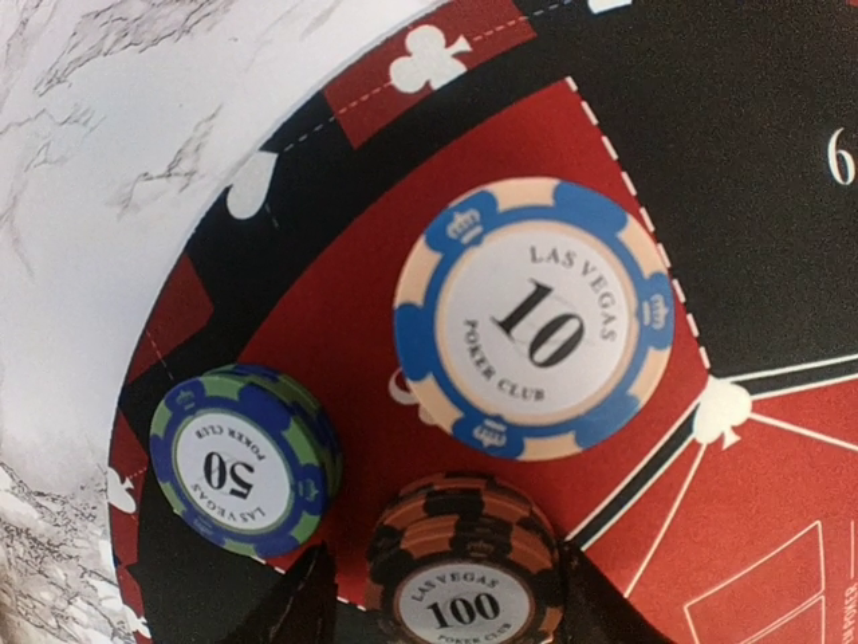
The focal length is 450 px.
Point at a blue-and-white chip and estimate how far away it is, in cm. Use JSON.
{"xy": [534, 302], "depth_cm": 5.9}
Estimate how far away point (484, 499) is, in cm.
8.0
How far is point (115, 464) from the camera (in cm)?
9.8
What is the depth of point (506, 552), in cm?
7.4
